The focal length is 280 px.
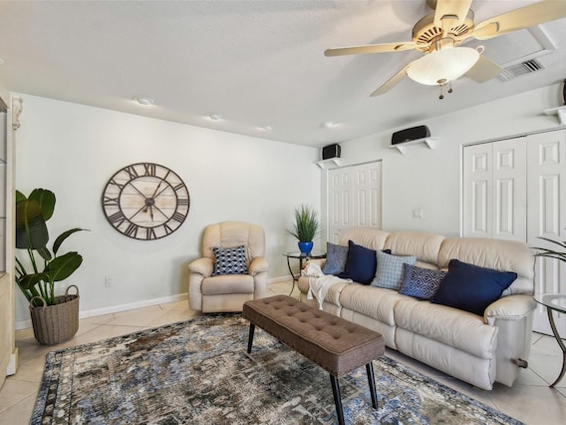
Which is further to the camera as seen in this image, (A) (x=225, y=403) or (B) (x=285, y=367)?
(B) (x=285, y=367)

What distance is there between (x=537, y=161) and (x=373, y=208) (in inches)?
79.6

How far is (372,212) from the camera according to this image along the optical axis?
4309 mm

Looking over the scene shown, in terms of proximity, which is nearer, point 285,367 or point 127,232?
point 285,367

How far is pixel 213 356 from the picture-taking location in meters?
2.35

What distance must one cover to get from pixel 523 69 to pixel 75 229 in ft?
13.8

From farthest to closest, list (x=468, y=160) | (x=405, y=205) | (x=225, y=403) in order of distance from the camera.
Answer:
(x=405, y=205), (x=468, y=160), (x=225, y=403)

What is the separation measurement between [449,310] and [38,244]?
137 inches

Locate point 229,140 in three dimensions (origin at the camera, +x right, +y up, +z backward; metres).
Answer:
(-0.80, 1.10, -4.30)

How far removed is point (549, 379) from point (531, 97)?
2.49m

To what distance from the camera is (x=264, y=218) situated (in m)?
4.64

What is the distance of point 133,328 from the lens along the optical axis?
9.73 feet

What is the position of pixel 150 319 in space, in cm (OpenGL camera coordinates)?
(-148, -121, -320)

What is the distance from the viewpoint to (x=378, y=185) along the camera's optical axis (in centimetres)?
423

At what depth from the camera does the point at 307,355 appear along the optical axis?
171 centimetres

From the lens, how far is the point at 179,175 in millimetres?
3874

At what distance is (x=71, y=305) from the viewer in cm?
268

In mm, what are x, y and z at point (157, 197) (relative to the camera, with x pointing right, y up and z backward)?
(-1619, 201, -3699)

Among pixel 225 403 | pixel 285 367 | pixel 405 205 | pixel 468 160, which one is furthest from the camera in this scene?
pixel 405 205

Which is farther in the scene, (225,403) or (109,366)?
(109,366)

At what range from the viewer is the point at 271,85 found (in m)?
2.64

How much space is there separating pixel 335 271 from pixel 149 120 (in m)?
3.01

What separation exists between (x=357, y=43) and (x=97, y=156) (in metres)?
3.09
